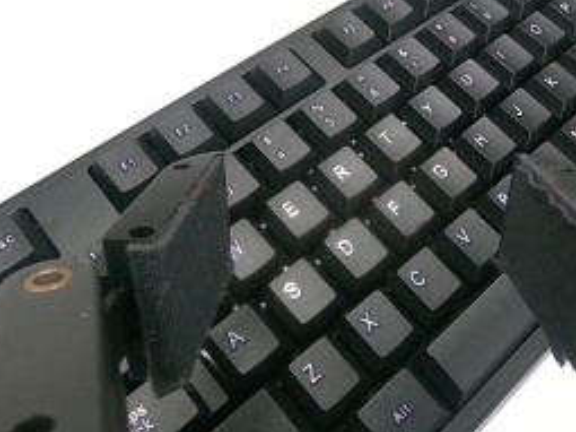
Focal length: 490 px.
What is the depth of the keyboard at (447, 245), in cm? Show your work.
Actual size: about 13.0 cm
Opposite edges: (316, 21), (523, 374)
Apparent size = sqrt((523 - 316)^2 + (374 - 21)^2) = 409 px
Distance from the camera = focal length * actual size / apparent size = 490 * 13.0 / 409 = 15.6 cm
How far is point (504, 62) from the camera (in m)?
0.17
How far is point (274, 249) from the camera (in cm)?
13.2
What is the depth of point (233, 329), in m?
0.12
